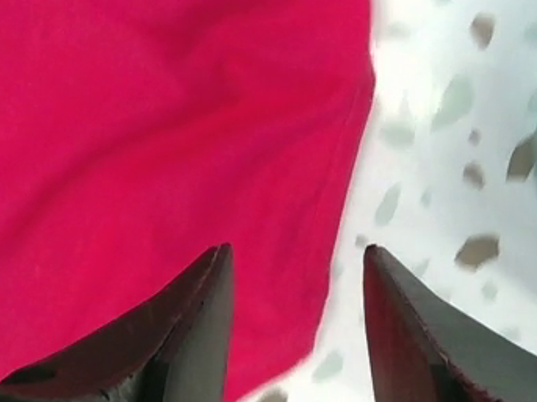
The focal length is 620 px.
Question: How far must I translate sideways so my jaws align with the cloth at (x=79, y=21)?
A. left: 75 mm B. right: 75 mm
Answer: A

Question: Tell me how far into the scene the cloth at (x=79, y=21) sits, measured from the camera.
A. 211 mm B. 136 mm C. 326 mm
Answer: A

